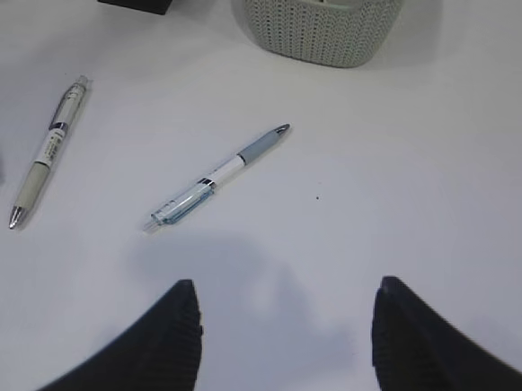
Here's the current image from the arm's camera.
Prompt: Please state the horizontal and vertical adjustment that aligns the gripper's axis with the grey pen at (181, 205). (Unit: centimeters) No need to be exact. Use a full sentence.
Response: The sideways and vertical offset from the gripper's axis to the grey pen at (181, 205) is 7cm to the left and 7cm down.

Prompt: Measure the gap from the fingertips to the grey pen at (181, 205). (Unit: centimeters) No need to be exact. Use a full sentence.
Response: From the fingertips, the distance to the grey pen at (181, 205) comes to 23cm.

